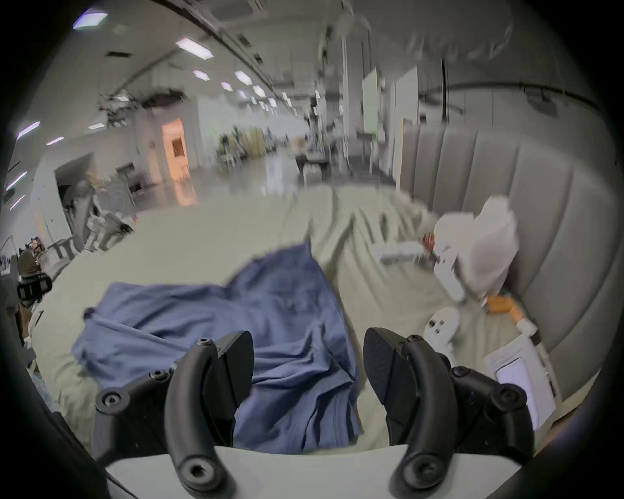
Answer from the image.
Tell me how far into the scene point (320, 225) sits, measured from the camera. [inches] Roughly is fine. 22 inches
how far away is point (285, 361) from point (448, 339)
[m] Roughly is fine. 0.24 metres
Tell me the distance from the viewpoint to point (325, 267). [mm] 400 millimetres
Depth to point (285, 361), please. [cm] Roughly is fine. 23 centimetres
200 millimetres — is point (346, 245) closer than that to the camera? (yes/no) No
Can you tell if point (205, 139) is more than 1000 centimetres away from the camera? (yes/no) No
